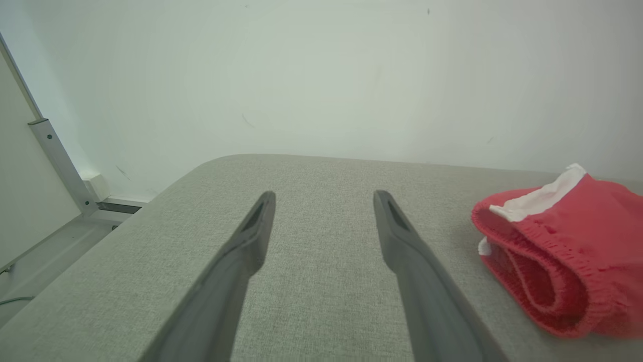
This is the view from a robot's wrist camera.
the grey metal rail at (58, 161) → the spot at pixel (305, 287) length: 90.5 centimetres
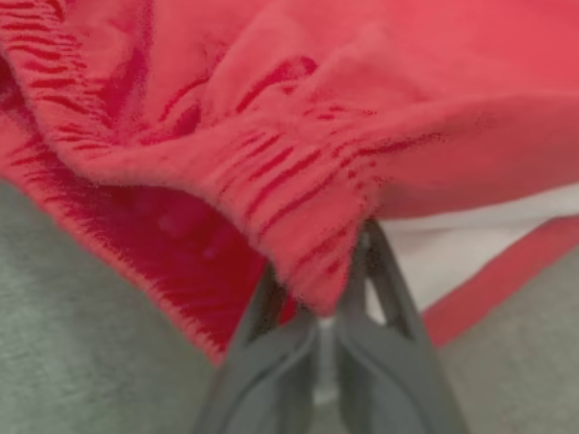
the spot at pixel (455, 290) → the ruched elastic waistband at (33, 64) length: 11.8 centimetres
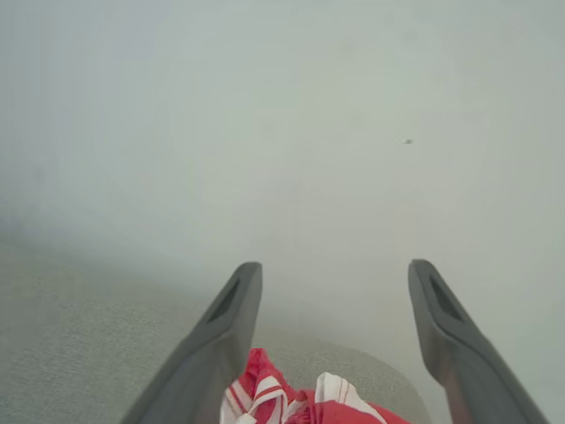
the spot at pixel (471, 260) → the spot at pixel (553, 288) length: 12.5 centimetres
